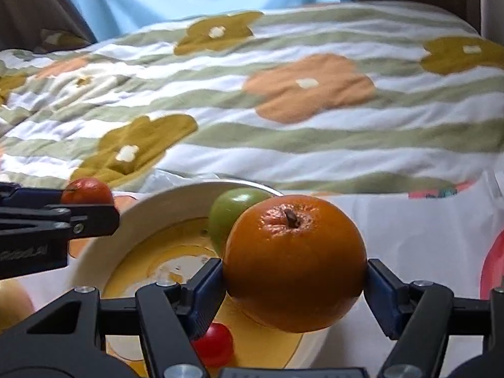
how wide the large round orange seen at (x=296, y=259) is, in mm? Leave out the unit.
48
Depth to the large round orange seen at (x=296, y=259), please. (in mm) Leave out the unit.
115
